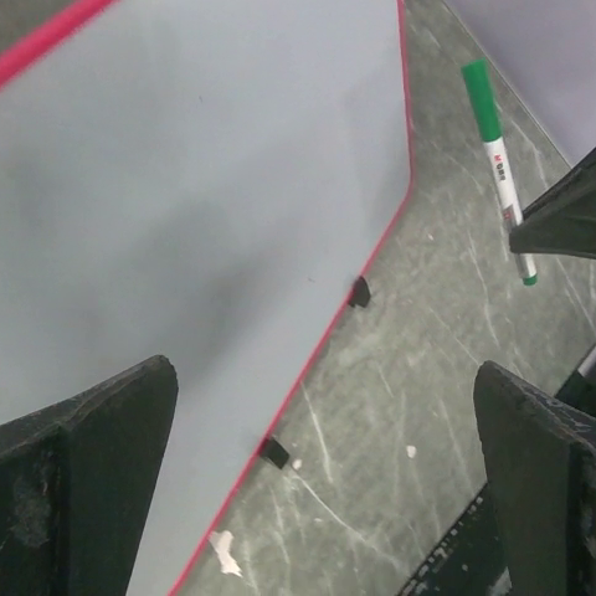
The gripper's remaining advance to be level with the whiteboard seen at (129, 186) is 9 centimetres.
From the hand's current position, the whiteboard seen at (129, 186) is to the left.
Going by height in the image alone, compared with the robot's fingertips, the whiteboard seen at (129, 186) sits higher.
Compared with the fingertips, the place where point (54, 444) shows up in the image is lower.
